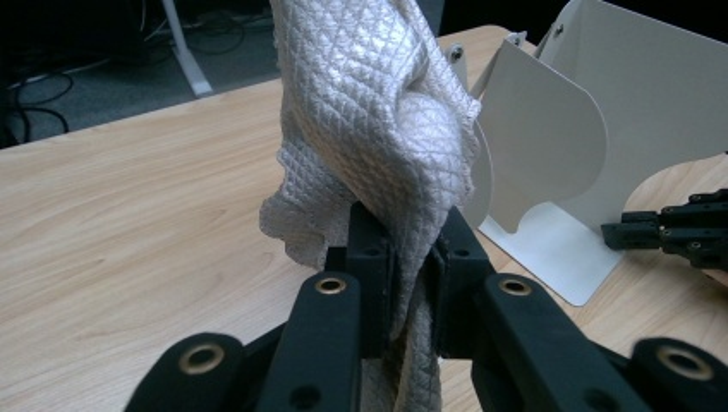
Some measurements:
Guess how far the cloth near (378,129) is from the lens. 0.076 meters, roughly.
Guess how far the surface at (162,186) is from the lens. 0.340 meters, roughly.
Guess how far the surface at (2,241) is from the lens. 0.292 meters, roughly.
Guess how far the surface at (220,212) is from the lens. 0.326 meters, roughly.
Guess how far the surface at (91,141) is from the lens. 0.373 meters, roughly.
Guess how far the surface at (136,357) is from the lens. 0.244 meters, roughly.
